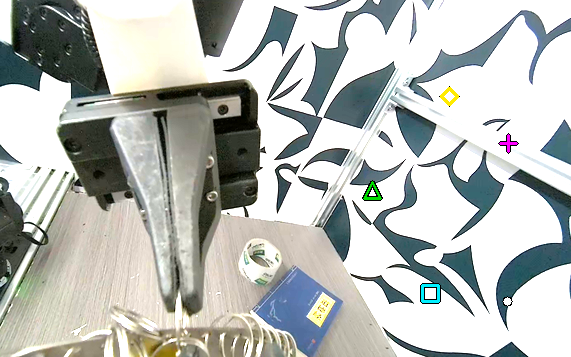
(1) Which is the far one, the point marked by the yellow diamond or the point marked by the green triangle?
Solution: The point marked by the green triangle
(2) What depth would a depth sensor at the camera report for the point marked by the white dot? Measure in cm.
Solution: 52.0 centimetres
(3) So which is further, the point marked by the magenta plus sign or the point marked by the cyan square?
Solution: The point marked by the cyan square
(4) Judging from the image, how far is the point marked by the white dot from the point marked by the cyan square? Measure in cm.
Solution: 12.6 centimetres
